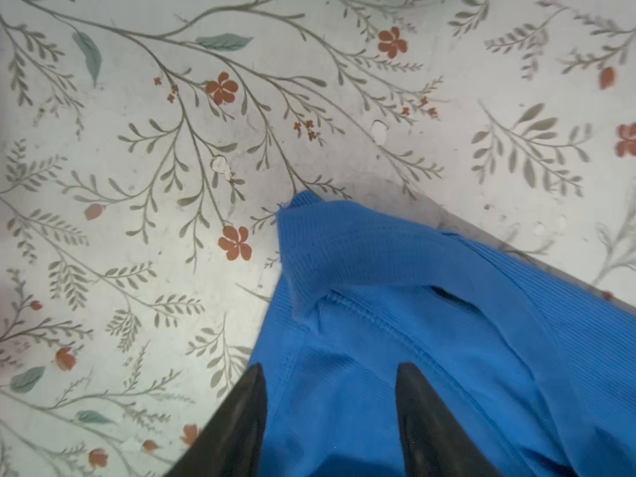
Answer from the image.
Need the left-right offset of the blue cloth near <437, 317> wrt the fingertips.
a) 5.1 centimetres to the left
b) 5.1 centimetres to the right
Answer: b
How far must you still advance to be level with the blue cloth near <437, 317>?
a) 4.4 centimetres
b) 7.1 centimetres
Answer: a
